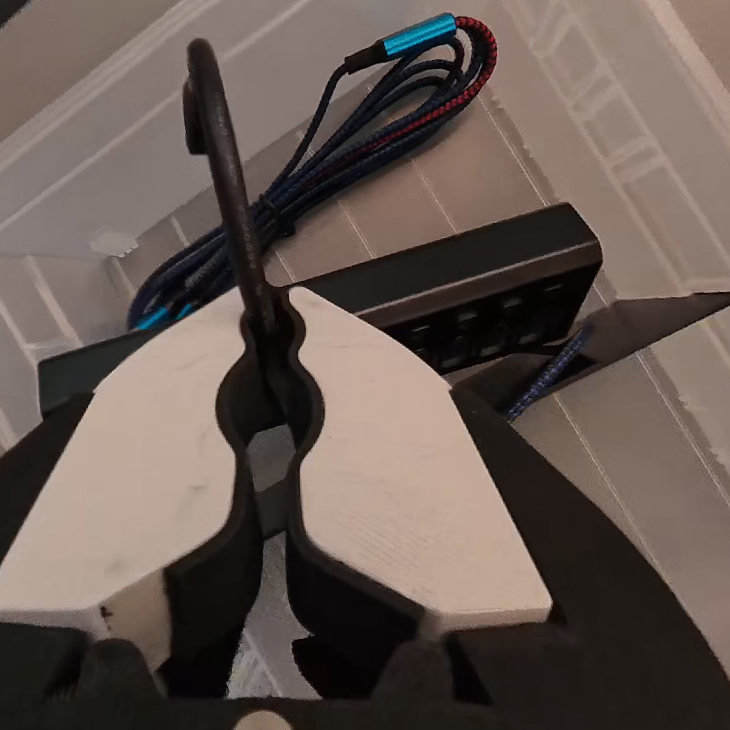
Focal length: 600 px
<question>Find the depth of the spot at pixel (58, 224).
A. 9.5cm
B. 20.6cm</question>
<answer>B. 20.6cm</answer>
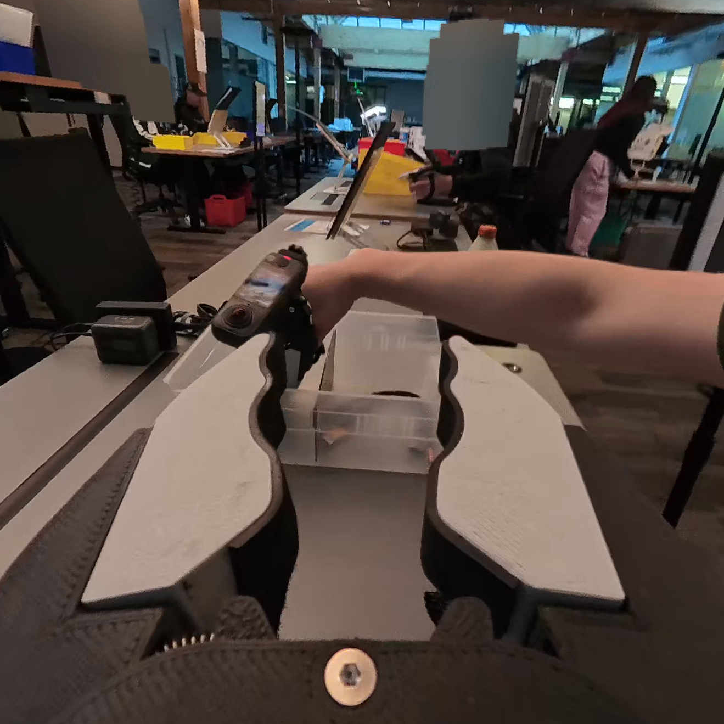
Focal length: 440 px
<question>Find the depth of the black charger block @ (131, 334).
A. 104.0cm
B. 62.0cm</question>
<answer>B. 62.0cm</answer>
